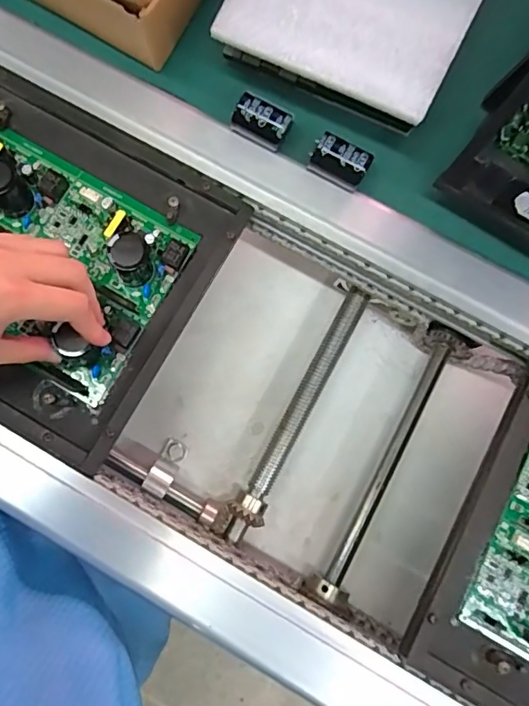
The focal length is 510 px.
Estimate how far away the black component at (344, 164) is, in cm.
39.1
